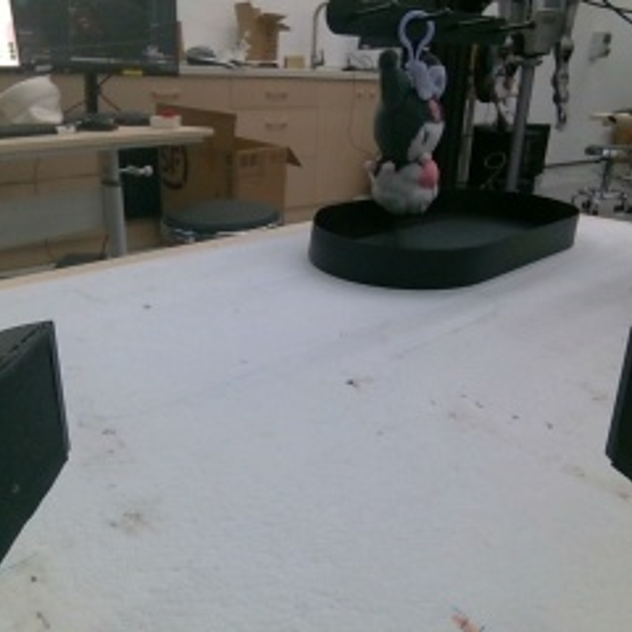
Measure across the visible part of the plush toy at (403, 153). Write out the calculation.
True size ~ 13.6 cm
Opposite edges: (398, 211), (414, 51)
Size in the image = sqrt((414 - 398)**2 + (211 - 51)**2) = 161 px
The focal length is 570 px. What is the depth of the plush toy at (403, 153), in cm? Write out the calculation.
Distance from the camera = focal length * true size / size in the image = 570 * 13.6 / 161 = 48.1 cm
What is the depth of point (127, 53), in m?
1.849
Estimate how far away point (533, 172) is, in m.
4.082
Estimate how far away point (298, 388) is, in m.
0.276
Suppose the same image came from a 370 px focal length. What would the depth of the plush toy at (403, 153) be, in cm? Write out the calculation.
Distance from the camera = focal length * true size / size in the image = 370 * 13.6 / 161 = 31.3 cm
